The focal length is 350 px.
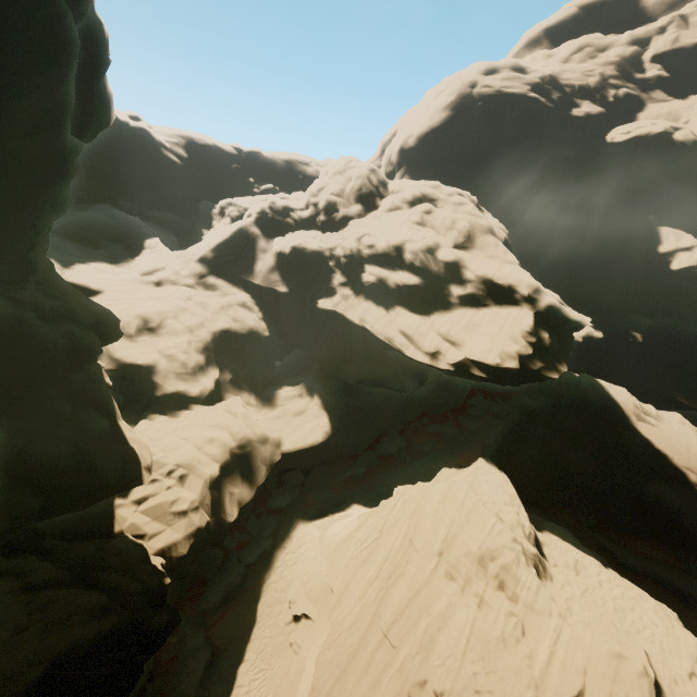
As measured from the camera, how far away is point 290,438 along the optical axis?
2825cm

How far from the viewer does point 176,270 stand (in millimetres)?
34688

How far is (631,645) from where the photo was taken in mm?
14062

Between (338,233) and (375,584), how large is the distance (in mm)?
31354

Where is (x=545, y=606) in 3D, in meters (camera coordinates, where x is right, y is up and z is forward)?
(8.28, -10.84, 14.67)

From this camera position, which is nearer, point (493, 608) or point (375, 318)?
point (493, 608)

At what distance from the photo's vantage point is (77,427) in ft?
45.5

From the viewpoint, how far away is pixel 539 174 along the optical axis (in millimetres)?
65000

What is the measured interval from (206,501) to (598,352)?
55847 millimetres

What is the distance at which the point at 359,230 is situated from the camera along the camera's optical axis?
3453 centimetres

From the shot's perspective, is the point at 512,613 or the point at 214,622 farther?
the point at 214,622

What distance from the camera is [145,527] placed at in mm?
17688

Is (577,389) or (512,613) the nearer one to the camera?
(512,613)

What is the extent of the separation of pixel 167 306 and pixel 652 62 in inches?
3725

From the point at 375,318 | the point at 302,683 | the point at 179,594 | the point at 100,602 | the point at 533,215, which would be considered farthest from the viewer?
the point at 533,215

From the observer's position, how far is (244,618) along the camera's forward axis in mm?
19516

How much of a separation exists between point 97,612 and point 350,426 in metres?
23.8

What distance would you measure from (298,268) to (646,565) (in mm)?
37687

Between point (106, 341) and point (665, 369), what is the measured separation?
211 feet

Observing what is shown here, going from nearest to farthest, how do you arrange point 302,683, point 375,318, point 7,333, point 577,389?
point 7,333 → point 302,683 → point 375,318 → point 577,389

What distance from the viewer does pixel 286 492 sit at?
88.5 feet

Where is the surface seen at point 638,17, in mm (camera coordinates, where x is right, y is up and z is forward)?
(61004, 69473, 73250)

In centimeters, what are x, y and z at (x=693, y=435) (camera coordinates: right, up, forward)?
(3119, -783, 3153)
